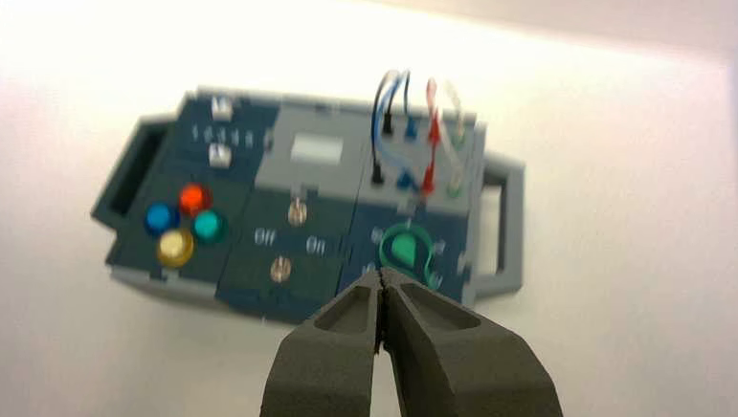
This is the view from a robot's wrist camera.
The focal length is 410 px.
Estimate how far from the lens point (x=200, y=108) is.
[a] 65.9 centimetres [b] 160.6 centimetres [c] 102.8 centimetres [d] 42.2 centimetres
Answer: d
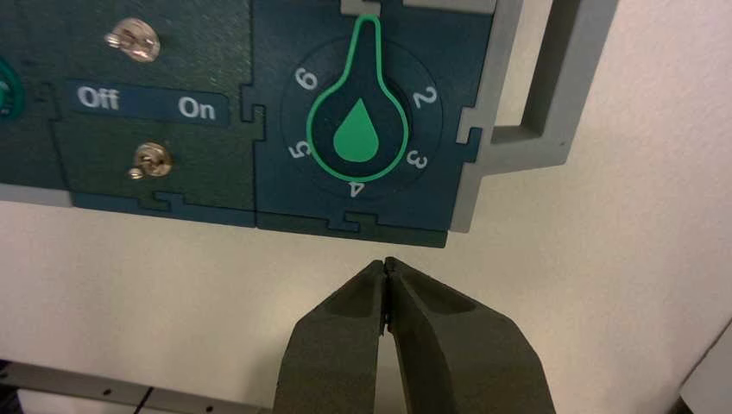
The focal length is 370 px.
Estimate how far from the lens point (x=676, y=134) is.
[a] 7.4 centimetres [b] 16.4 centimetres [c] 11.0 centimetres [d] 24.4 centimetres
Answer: d
